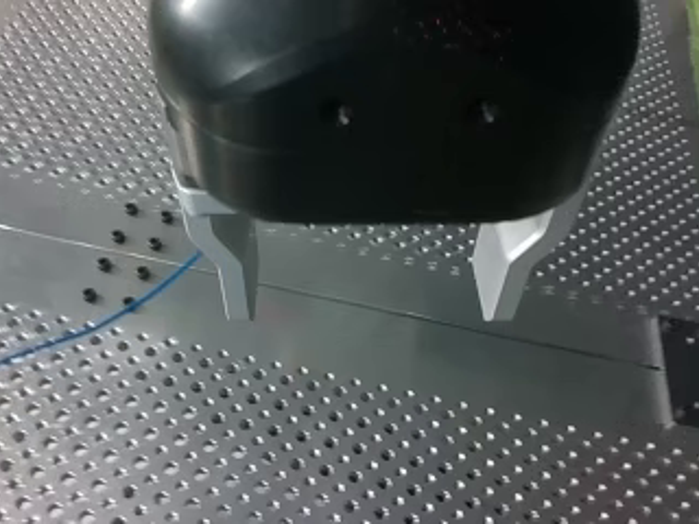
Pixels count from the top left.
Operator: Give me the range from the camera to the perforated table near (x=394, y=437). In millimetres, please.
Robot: 462 mm
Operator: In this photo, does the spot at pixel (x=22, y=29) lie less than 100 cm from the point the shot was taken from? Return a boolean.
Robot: True
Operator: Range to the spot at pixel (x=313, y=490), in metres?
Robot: 0.430 m
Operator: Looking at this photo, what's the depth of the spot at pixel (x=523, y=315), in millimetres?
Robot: 547 mm
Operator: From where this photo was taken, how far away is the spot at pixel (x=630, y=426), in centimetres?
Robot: 50.0 cm
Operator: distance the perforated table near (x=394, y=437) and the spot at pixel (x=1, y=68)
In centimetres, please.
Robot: 50.3 cm
